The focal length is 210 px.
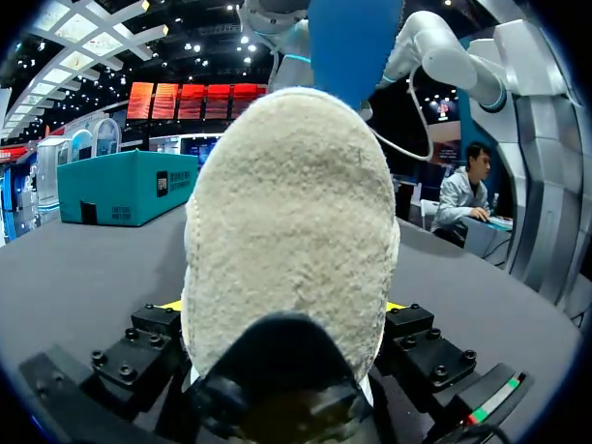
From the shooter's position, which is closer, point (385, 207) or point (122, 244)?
point (385, 207)

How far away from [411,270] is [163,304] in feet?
0.881

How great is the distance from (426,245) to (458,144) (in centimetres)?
478.6

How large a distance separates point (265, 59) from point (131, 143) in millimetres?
4693

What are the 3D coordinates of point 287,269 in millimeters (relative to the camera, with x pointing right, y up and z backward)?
(-2, -12, -51)

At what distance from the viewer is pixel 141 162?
0.282 meters

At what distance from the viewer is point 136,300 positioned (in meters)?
0.126

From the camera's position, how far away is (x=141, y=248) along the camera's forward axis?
0.221 m

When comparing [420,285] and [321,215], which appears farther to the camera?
[420,285]

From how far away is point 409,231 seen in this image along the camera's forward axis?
39.7 centimetres

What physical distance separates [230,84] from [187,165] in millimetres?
6065

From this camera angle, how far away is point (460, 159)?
3.205 metres

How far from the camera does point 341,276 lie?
5.3 centimetres

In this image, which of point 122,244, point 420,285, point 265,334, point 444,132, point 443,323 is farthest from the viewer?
point 444,132

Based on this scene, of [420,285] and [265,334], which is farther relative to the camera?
[420,285]

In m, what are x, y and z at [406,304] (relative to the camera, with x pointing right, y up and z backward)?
(0.101, -0.075, -0.156)

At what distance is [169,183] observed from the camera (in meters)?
0.415

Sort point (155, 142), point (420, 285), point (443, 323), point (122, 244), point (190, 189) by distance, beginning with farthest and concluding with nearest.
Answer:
point (155, 142) > point (190, 189) > point (122, 244) > point (420, 285) > point (443, 323)

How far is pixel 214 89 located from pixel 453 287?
260.19 inches

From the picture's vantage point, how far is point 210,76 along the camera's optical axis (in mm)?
4448

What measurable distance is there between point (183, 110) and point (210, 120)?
92.6 centimetres

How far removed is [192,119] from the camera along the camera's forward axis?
4.844 m

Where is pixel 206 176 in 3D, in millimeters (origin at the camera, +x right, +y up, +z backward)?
(-26, 13, -55)
